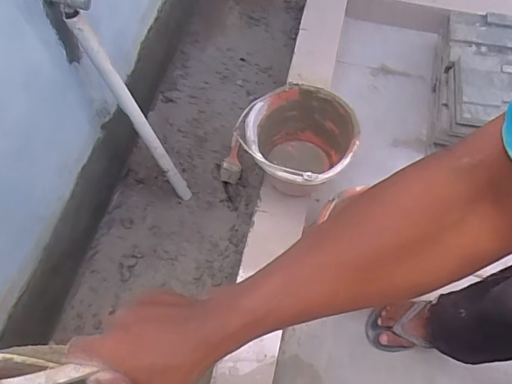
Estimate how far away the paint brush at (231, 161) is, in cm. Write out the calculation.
Edges: (235, 130), (229, 183)
True span across the line of sight ≈ 14.8 cm
Span in the image = sqrt((235 - 229)^2 + (183 - 130)^2) = 53 px
Focal length ≈ 430 px
Depth = focal length * true span / span in the image = 430 * 14.8 / 53 = 120.1 cm
